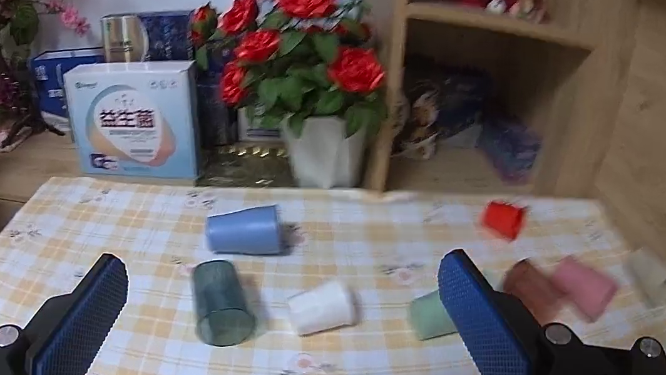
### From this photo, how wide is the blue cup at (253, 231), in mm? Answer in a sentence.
In reality, the blue cup at (253, 231) is 66 mm wide.

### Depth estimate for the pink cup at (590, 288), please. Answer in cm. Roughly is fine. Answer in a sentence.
The pink cup at (590, 288) lies at roughly 39 cm from the camera.

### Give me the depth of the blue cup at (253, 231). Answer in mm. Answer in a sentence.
Looking through the camera, the blue cup at (253, 231) is about 537 mm away.

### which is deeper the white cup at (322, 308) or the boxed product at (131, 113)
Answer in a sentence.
Between the white cup at (322, 308) and the boxed product at (131, 113), the one lying at greater depth is the boxed product.

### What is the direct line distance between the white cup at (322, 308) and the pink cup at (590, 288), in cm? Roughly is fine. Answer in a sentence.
Going straight from the white cup at (322, 308) to the pink cup at (590, 288) covers 40 cm.

